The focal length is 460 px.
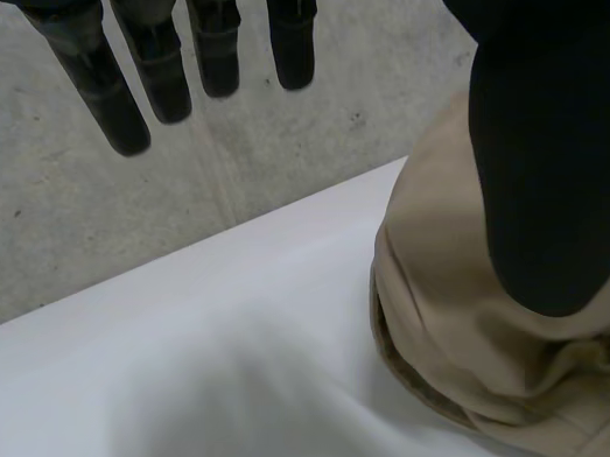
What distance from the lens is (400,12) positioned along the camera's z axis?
631 millimetres

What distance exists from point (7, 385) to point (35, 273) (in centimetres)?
14.5

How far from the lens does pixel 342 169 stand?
0.623 m

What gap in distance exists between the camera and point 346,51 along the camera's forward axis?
0.603 metres

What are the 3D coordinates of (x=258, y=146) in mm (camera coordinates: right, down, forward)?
(-57, -101, 565)

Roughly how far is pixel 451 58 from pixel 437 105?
0.235 feet

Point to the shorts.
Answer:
[464,309]

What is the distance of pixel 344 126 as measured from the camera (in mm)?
616

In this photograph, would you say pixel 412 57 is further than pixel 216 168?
Yes

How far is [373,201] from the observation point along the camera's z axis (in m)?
0.516

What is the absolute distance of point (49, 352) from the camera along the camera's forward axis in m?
0.389

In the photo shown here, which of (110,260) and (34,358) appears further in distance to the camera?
(110,260)

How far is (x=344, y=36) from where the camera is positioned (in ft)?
1.962

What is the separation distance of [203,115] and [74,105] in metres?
0.134

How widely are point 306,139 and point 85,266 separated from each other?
11.93 inches

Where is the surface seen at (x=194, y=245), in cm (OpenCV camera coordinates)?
(-13.0, 2.0, 53.7)

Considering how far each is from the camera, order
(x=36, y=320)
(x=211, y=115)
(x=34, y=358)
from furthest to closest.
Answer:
(x=211, y=115) → (x=36, y=320) → (x=34, y=358)

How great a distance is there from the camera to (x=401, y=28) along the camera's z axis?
0.636m
